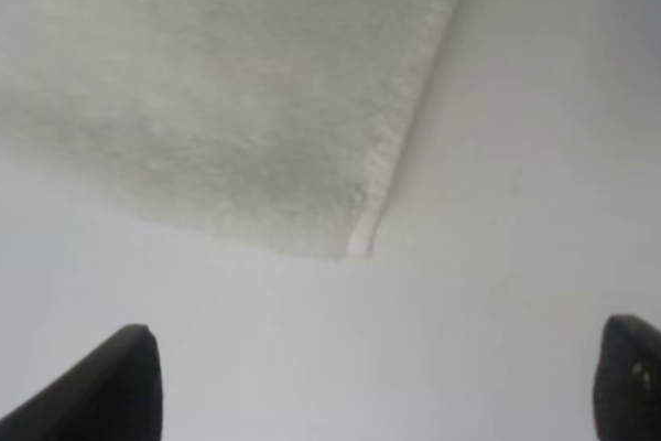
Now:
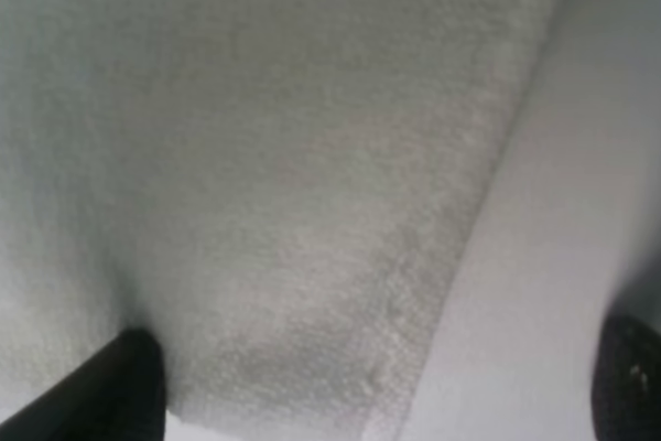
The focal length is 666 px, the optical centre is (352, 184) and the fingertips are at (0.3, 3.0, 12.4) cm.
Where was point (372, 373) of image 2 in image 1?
[360, 184]
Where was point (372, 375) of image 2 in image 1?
[360, 185]
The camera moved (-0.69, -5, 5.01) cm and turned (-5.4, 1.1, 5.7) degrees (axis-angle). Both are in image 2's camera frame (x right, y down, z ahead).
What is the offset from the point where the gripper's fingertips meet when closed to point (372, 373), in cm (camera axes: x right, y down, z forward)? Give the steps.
Match in image 1: (360, 184)
Lens distortion: small
Without the rotation = (360, 184) rotated by (5.4, -1.1, -5.7) degrees = (344, 121)
Shift in y = 121 − 373 = -252 px
Pixels from centre = 121 − 184 = -63 px
Depth = (focal length × move down − pixels from centre × move ahead) ÷ shift = (666 × (-5) − (-63) × 5.01) ÷ (-252) = (-3330 − (-315.63)) ÷ (-252) = -3014.37 ÷ (-252) = 12.0 cm
Right of the camera = (x − centre x) × depth ÷ focal length = (372 − 352) × 12.0 ÷ 666 = 0.4 cm
Down from the camera = (y − centre y) × depth ÷ focal length = (373 − 184) × 12.0 ÷ 666 = 3.4 cm
Offset = (right, down, depth) − fingertips = (0.4, 3.4, 12.0) − (0.3, 3.0, 12.4) = (0.1, 0.4, -0.4) cm
Between the fingers? yes
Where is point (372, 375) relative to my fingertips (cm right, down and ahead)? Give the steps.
Match in image 1: (360, 185)
Lens distortion: small
Without the rotation = (360, 185) rotated by (5.4, -1.1, -5.7) degrees = (344, 122)
Shift in y = 122 − 375 = -253 px
Pixels from centre = 122 − 184 = -62 px
Depth = (focal length × move down − pixels from centre × move ahead) ÷ shift = (666 × (-5) − (-62) × 5.01) ÷ (-253) = (-3330 − (-310.62)) ÷ (-253) = -3019.38 ÷ (-253) = 11.9 cm
Right of the camera = (x − centre x) × depth ÷ focal length = (372 − 352) × 11.9 ÷ 666 = 0.4 cm
Down from the camera = (y − centre y) × depth ÷ focal length = (375 − 184) × 11.9 ÷ 666 = 3.4 cm
Offset = (right, down, depth) − fingertips = (0.4, 3.4, 11.9) − (0.3, 3.0, 12.4) = (0.1, 0.4, -0.5) cm
Between the fingers? yes
